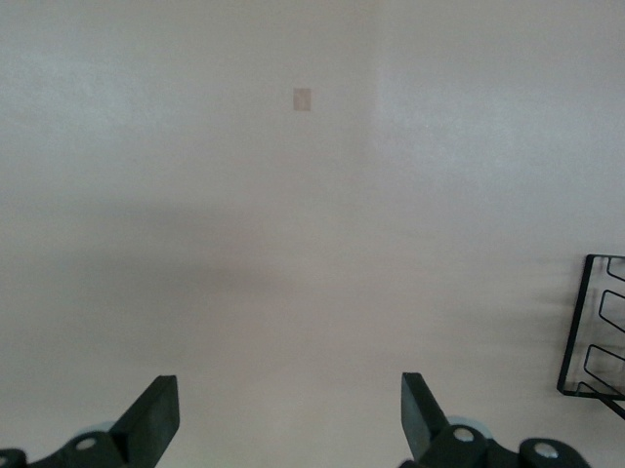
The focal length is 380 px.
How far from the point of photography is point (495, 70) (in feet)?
1.669

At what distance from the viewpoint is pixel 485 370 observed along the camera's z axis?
0.589 m

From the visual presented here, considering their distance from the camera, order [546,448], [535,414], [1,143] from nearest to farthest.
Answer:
[546,448] < [1,143] < [535,414]

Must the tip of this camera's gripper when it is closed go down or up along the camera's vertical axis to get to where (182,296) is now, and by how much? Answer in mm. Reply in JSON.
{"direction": "down", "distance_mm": 27}

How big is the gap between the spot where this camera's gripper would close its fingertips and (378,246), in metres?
0.407

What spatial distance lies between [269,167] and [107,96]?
0.244m

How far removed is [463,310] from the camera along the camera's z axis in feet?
1.875

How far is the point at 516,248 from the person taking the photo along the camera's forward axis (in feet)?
1.814

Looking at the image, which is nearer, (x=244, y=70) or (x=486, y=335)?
(x=244, y=70)

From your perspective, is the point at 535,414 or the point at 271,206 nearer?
the point at 271,206

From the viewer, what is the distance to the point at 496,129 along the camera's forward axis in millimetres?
523

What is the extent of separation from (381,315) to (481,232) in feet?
0.629

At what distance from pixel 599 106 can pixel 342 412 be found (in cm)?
58.4

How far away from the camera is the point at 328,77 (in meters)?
0.513

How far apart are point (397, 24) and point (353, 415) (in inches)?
22.93

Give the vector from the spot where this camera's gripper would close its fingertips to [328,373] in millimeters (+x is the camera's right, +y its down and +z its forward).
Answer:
(31, 151, 429)

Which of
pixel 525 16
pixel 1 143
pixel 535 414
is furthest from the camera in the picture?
pixel 535 414

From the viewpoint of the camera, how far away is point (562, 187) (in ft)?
1.758

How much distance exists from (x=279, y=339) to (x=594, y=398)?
0.503 meters

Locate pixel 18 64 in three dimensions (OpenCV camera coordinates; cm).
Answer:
(-40.7, -23.8, 51.5)

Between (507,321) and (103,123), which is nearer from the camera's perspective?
(103,123)

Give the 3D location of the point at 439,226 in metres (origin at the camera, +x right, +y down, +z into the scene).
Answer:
(0.180, -0.017, 0.549)

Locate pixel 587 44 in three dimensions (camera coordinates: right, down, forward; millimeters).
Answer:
(362, -259, 501)

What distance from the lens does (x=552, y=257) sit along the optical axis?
1.820 feet

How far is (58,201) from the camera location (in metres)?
0.550

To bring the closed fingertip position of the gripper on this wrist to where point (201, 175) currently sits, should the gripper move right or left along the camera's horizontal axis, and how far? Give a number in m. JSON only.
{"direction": "left", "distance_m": 0.153}

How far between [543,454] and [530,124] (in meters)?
0.535
